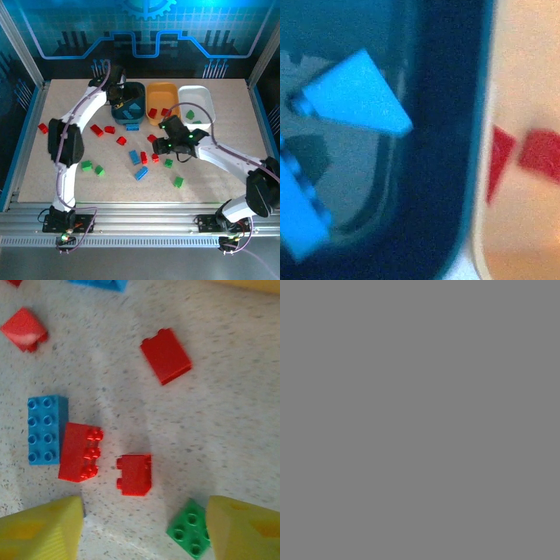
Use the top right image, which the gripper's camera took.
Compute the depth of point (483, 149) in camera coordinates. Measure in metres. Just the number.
0.188
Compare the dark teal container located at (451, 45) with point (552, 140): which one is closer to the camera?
dark teal container located at (451, 45)
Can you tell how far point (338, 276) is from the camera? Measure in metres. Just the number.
0.199
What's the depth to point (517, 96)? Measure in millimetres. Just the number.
278
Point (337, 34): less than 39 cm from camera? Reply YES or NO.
YES.
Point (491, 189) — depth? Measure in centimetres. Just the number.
24.3
